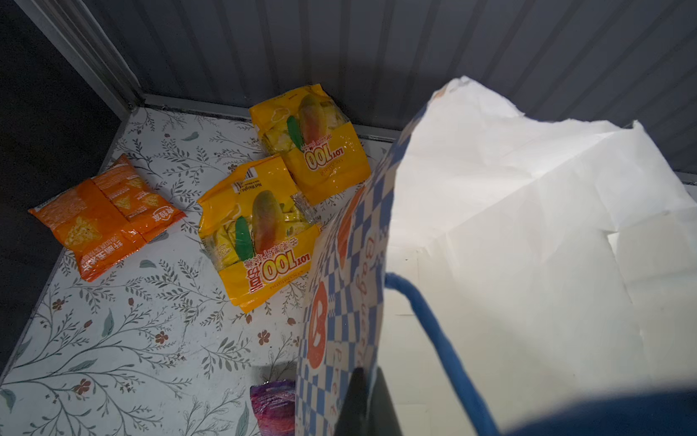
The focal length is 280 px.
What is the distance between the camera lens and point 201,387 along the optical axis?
360 mm

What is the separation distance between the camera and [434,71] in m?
0.440

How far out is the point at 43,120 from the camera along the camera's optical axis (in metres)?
0.413

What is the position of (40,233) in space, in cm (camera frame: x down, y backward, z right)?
(2.0, -41.4, -41.9)

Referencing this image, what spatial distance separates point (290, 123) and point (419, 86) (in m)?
0.220

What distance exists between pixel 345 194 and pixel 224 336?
0.260m

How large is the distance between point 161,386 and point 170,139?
1.145 ft

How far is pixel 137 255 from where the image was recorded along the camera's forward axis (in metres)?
0.418

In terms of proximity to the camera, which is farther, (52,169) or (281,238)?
(52,169)

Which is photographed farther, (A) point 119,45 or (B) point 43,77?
(A) point 119,45

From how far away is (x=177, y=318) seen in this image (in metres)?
0.389

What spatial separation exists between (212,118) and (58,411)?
0.421m

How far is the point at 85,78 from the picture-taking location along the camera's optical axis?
1.510 feet

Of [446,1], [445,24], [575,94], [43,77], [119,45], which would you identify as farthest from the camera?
[119,45]

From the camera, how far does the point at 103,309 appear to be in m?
0.388

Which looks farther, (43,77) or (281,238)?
(43,77)

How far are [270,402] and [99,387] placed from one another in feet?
0.691

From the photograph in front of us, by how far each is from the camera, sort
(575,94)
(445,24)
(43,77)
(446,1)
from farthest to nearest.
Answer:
(575,94)
(43,77)
(445,24)
(446,1)

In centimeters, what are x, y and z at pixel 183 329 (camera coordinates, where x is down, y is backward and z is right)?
(13.7, -38.4, -21.6)

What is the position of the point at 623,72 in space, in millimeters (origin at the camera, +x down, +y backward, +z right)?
(-203, -397, 411)

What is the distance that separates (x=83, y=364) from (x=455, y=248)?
0.459 metres

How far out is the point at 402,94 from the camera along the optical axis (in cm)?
48.7

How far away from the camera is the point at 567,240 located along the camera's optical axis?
21.1cm
